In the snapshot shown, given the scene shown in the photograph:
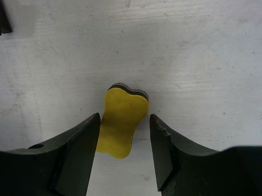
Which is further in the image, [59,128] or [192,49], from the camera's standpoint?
[59,128]

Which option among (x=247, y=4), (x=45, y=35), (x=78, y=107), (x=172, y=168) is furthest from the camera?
(x=78, y=107)

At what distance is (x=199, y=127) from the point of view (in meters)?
0.164

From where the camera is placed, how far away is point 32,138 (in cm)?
18.6

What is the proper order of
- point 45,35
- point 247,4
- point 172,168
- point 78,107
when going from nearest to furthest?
point 172,168 → point 247,4 → point 45,35 → point 78,107

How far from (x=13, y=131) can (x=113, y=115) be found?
130mm

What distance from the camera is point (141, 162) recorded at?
186 mm

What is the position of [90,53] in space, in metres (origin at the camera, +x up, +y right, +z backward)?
(0.040, -0.037, -0.147)

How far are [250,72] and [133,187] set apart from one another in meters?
0.178

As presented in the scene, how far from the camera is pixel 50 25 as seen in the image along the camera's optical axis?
14.1 cm

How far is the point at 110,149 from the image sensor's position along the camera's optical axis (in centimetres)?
15.3

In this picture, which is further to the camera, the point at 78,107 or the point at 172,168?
the point at 78,107

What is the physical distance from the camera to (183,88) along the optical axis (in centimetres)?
15.1

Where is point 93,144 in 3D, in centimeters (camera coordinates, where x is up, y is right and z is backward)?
(-3.7, -3.0, -12.8)

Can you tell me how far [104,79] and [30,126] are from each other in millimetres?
104

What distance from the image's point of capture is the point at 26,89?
0.164 m

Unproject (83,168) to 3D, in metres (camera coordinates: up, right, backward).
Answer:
(-0.045, -0.030, -0.102)

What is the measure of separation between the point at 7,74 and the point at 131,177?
176 mm

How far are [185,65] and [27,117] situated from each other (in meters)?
0.172

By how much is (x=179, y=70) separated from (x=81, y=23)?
3.73 inches

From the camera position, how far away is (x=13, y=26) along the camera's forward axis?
0.471 ft

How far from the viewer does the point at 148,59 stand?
0.145 metres

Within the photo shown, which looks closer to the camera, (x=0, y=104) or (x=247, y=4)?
(x=247, y=4)
